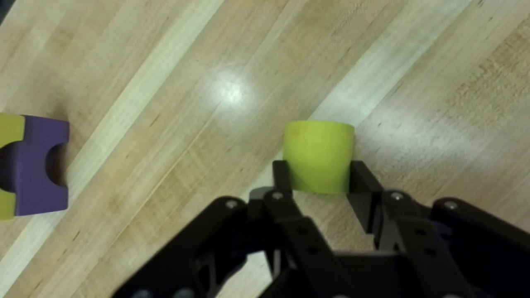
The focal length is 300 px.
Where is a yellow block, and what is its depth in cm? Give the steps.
Pixel: (319, 140)
Opposite edges: (315, 192), (321, 121)
Span in pixels = √((321 − 315)² + (192 − 121)²) = 71 px
True span ≈ 3.6 cm
Distance = focal length × true span ÷ span in pixels = 300 × 3.6 ÷ 71 = 15.2 cm
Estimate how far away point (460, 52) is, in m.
0.164
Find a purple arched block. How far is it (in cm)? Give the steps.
Pixel: (41, 195)
Opposite edges: (40, 212), (41, 117)
Span in pixels = √((41 − 40)² + (212 − 117)²) = 95 px
True span ≈ 7.5 cm
Distance = focal length × true span ÷ span in pixels = 300 × 7.5 ÷ 95 = 23.7 cm
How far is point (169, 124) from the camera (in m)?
0.231
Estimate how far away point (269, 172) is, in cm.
19.9
